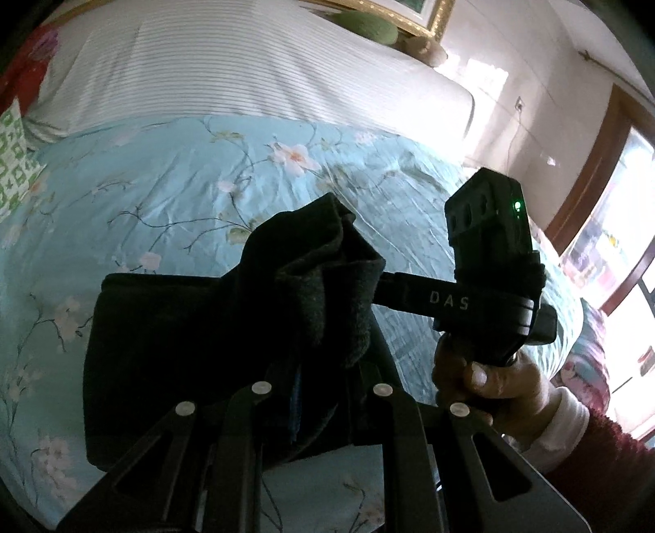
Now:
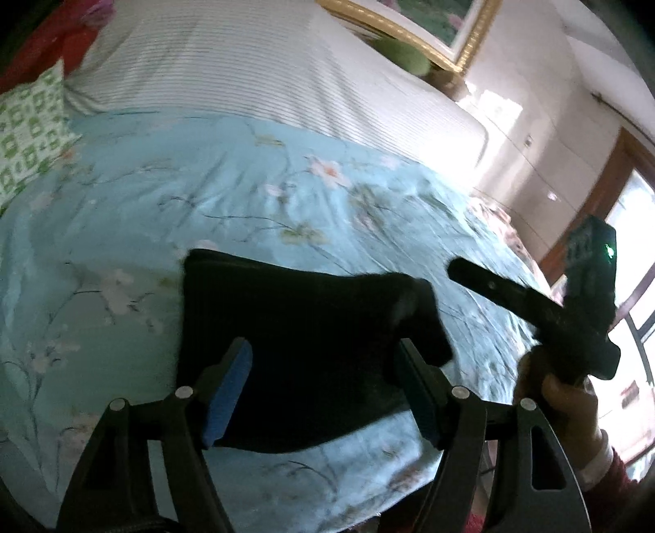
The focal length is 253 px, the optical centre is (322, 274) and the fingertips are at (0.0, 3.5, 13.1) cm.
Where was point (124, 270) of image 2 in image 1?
[73, 296]
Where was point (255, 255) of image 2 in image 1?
[197, 261]
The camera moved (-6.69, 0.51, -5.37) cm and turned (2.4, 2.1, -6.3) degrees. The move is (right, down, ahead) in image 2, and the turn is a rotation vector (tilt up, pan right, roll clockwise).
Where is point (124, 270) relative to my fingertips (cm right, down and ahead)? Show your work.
Match in image 1: (73, 296)
Lens distortion: too large to triangulate
Depth by eye ~ 22.5 cm
Right of the camera ~ -22.8 cm
Down from the camera ~ -0.5 cm
Offset = (right, down, depth) - fingertips = (-22.8, -0.5, 22.5) - (0.0, 3.5, 13.1) = (-22.8, -4.0, 9.4) cm
Between the fingers? no
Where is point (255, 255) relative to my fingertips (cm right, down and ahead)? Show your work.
Match in image 1: (197, 261)
Lens distortion: too large to triangulate
Depth by eye ~ 32.2 cm
Right of the camera ~ -8.8 cm
Down from the camera ~ -2.6 cm
Offset = (right, down, depth) - fingertips = (-8.8, -2.6, 32.2) - (0.0, 3.5, 13.1) = (-8.8, -6.1, 19.1) cm
Between the fingers? no
